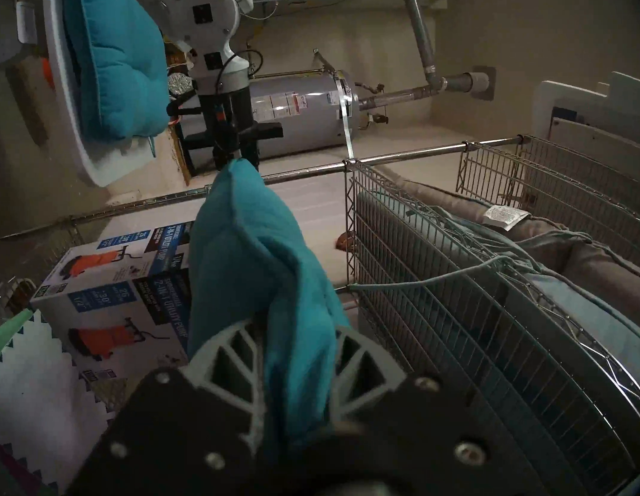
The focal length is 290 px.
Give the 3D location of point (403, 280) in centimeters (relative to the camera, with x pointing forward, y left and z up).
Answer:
(64.3, -18.5, -7.0)

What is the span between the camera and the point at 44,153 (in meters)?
1.195

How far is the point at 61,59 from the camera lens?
0.347 metres

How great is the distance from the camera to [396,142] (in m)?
2.626

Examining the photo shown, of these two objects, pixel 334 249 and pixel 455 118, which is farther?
pixel 455 118

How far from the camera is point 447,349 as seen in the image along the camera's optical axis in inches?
20.75

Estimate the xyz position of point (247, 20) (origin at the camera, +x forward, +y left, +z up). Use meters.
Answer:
(2.132, 0.576, 1.895)

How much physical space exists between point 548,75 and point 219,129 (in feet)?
8.247

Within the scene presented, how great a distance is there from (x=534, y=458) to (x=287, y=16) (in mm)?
3018

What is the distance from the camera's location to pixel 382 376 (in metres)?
0.081

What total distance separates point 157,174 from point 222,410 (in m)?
2.314

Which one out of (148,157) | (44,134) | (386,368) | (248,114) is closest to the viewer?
(386,368)

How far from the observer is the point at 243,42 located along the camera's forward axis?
2227 mm

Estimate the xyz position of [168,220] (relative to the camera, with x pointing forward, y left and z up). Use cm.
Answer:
(173.9, 96.0, 17.4)

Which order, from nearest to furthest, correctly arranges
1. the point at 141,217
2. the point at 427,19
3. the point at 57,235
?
the point at 57,235 → the point at 141,217 → the point at 427,19

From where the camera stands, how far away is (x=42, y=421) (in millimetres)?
331

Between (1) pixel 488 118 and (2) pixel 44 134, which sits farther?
(1) pixel 488 118

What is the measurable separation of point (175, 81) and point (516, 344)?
2439 mm

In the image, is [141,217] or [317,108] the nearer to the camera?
[141,217]

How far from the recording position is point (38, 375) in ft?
1.168

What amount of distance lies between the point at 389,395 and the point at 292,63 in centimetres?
294.1

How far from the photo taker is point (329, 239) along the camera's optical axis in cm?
138.8

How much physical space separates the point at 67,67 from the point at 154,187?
1.858 metres
